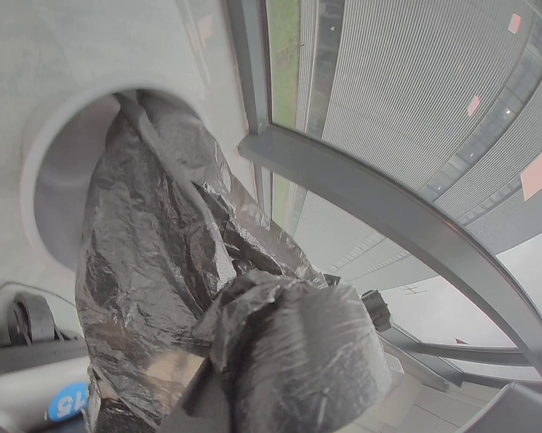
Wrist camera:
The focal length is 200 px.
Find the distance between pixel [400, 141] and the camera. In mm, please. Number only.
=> 516
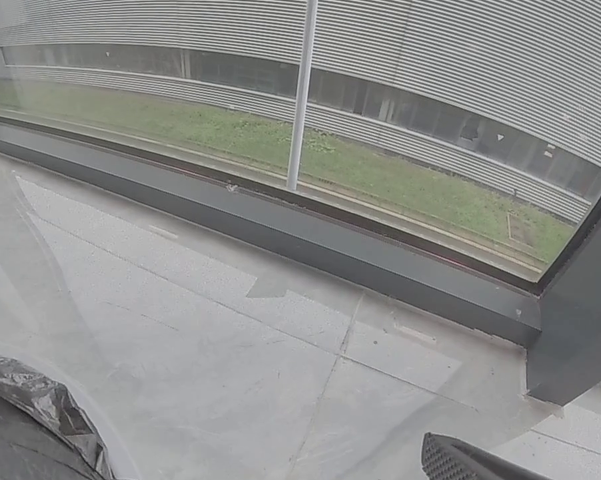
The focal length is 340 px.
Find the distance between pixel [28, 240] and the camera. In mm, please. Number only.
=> 467
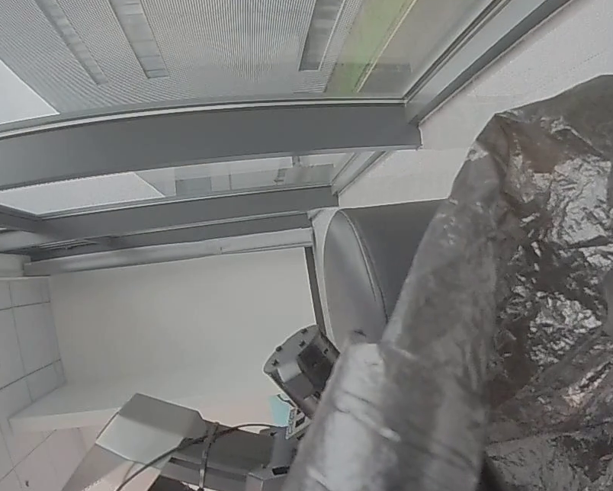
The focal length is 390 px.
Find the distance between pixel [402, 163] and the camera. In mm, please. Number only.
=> 1384
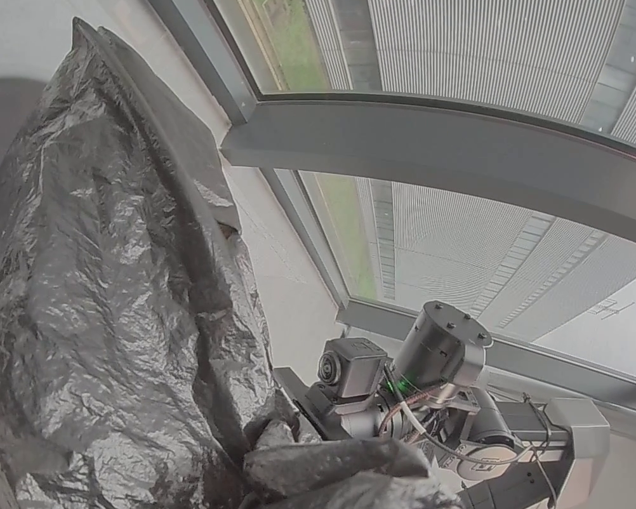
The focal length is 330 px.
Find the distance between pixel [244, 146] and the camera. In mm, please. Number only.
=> 666
